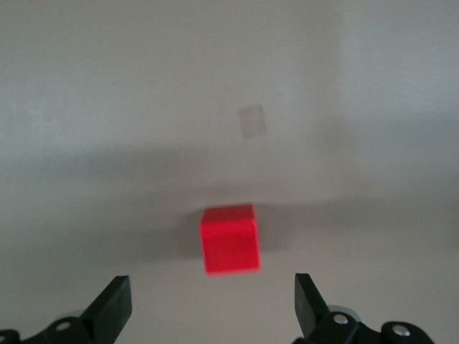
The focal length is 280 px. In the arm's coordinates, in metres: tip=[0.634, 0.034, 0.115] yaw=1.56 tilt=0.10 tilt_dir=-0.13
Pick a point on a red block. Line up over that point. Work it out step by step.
Red block: at (229, 238)
Where the gripper would land: (220, 231)
Offset right in the image: about 0.007 m
Offset up in the image: about -0.007 m
Image right, in the arm's axes = (cos(yaw), sin(yaw)) = (cos(1.56), sin(1.56)) = (0.011, 1.000)
Image up, in the arm's axes = (-sin(yaw), cos(yaw)) = (-1.000, 0.011)
Move = offset right * image right + offset up * image up = 0.007 * (0.011, 1.000) + (-0.007) * (-1.000, 0.011) = (0.007, 0.007) m
New position = tip + move = (0.634, 0.034) + (0.007, 0.007) = (0.641, 0.041) m
Length of the move = sqrt(0.007^2 + 0.007^2) = 0.010 m
Already lined up (within 0.02 m)? 0.010 < 0.02, so yes
